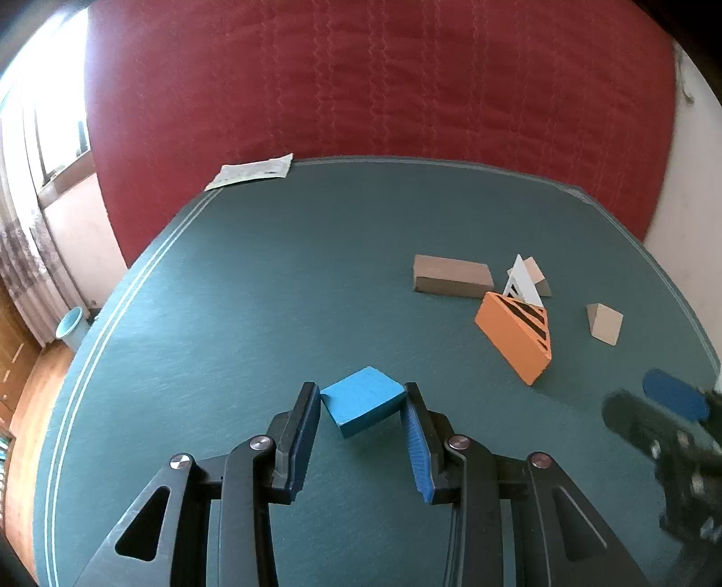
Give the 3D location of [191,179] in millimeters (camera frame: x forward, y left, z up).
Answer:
(476, 381, 304)

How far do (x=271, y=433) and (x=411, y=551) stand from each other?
0.273 ft

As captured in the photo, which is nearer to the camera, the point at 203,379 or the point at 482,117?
the point at 203,379

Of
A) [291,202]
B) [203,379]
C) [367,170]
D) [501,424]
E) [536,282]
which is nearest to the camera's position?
[501,424]

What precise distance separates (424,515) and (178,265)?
0.294 metres

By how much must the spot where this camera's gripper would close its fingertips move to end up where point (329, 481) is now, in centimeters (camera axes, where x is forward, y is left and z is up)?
(-1.6, 1.6, -4.3)

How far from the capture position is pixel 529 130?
1.379 ft

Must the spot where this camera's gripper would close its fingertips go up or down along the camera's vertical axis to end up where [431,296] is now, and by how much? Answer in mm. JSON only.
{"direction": "up", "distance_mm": 50}

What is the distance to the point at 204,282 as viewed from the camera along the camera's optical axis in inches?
8.55

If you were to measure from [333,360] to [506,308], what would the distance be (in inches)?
4.27

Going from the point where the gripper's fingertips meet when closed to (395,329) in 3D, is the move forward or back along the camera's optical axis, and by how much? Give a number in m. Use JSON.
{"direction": "forward", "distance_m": 0.049}

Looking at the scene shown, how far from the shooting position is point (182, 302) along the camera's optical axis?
201mm

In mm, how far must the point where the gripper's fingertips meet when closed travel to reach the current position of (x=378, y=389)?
18

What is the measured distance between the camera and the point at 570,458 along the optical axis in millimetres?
111

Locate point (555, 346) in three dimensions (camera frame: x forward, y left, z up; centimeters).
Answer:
(16.6, -13.9, -2.1)

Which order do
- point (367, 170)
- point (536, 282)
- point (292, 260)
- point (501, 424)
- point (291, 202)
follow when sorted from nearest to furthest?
point (501, 424) → point (536, 282) → point (292, 260) → point (291, 202) → point (367, 170)

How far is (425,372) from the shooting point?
0.515ft

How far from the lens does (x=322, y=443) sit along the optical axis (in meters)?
0.128

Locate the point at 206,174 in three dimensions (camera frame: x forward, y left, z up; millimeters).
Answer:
(473, 338, 309)

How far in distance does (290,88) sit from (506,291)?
0.518m

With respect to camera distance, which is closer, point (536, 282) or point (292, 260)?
point (536, 282)

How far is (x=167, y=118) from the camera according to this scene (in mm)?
367

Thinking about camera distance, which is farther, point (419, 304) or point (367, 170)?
point (367, 170)

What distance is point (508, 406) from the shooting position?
13.9 cm

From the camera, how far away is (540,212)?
1.056 ft

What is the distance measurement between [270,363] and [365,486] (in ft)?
0.299

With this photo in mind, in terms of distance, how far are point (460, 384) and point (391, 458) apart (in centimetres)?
5.8
